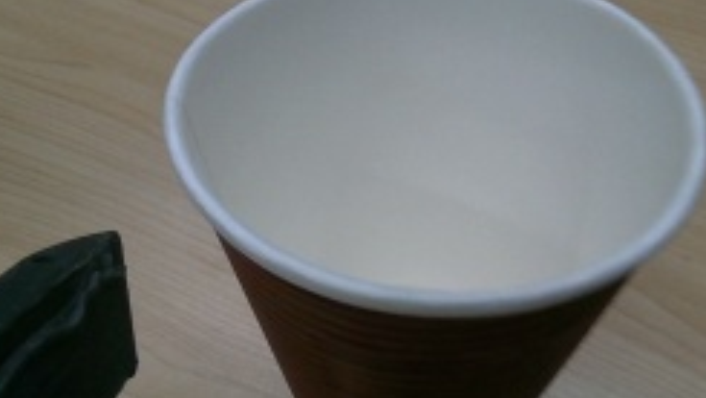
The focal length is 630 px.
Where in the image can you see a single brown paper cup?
(427,232)

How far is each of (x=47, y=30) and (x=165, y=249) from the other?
16.6 centimetres

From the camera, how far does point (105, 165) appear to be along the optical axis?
0.253 meters

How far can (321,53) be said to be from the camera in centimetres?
14.3

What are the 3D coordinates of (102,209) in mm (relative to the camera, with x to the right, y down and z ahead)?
(-93, 4, 237)

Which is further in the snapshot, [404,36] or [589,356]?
[589,356]

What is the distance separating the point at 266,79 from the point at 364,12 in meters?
0.028

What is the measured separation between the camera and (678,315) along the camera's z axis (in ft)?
0.653

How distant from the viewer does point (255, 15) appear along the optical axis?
13.1cm

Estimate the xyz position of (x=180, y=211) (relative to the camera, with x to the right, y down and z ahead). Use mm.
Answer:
(-64, 5, 235)

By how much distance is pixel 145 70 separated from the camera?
295 mm

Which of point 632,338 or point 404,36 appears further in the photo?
point 632,338

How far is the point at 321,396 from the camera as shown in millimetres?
131

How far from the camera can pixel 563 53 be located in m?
0.134

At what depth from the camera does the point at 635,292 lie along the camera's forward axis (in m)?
0.206

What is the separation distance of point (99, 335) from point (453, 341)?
4.8 centimetres

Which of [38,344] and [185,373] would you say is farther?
[185,373]

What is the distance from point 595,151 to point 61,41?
27.4cm
